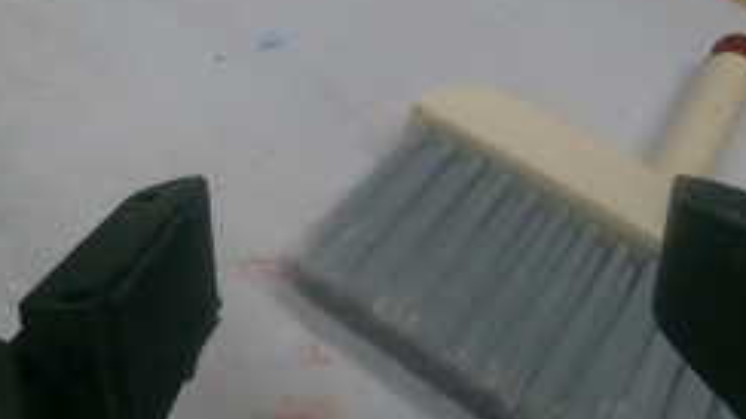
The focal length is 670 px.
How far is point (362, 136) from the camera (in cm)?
22.1
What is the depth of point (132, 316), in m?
0.071
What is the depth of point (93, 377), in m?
0.067
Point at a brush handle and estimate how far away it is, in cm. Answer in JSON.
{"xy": [701, 123], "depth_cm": 25.8}
